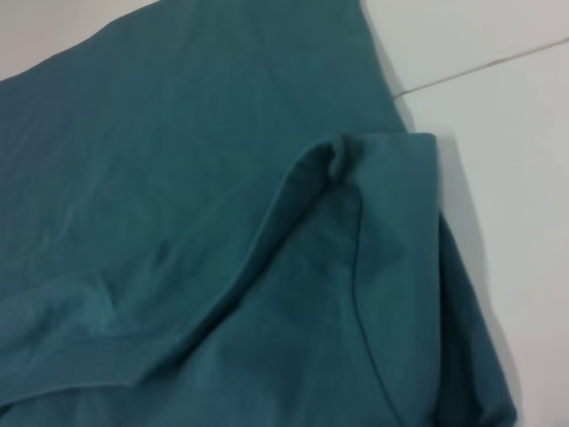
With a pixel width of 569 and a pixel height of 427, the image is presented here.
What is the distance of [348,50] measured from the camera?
359mm

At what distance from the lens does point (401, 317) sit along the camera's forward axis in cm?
24.5

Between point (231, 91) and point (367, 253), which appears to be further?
point (231, 91)

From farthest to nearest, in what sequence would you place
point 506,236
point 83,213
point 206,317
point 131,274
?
1. point 83,213
2. point 131,274
3. point 206,317
4. point 506,236

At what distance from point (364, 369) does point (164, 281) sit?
0.440 feet

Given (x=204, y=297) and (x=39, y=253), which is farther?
(x=39, y=253)

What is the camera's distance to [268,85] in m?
0.373

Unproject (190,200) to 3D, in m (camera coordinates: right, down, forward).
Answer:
(-0.064, -0.009, 0.346)

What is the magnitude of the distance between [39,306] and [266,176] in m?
0.171

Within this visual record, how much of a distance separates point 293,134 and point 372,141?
0.186 feet

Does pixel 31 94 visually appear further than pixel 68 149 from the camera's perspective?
Yes

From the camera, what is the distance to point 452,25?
13.07 inches

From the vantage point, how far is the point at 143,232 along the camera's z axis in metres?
0.348

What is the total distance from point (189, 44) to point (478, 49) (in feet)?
0.766

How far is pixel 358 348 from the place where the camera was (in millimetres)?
248

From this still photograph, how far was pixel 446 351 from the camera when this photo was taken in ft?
0.767

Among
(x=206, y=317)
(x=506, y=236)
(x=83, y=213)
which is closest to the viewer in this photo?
(x=506, y=236)

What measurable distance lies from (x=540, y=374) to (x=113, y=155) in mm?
319

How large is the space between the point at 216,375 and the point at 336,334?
2.49 inches

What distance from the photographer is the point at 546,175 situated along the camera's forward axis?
258mm

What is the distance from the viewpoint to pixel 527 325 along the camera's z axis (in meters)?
0.227

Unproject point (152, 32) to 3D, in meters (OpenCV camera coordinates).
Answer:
(-0.121, -0.160, 0.475)

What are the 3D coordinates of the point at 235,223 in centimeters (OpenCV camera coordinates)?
(-3.3, 0.5, 31.9)
